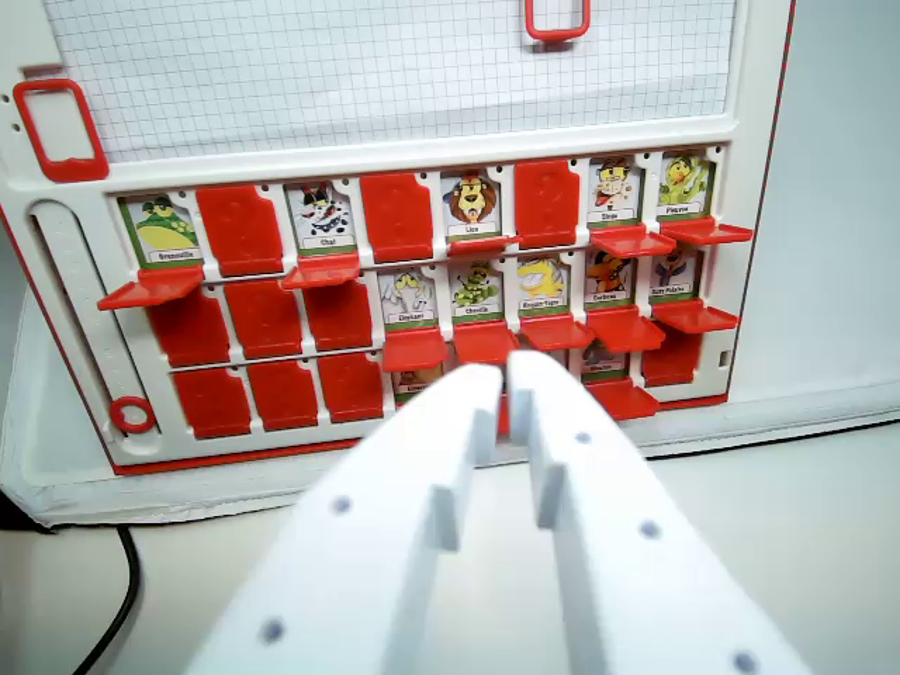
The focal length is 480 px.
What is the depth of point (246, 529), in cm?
24.7
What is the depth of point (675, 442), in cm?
26.3
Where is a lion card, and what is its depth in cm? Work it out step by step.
Position in the image: (470, 196)
Edge pixels: (468, 172), (475, 238)
Size in pixels = √((475 - 468)² + (238 - 172)²) = 66 px
Physical size ≈ 2.8 cm
Depth = focal length · physical size / size in pixels = 480 · 2.8 / 66 = 20.4 cm
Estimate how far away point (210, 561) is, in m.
0.239
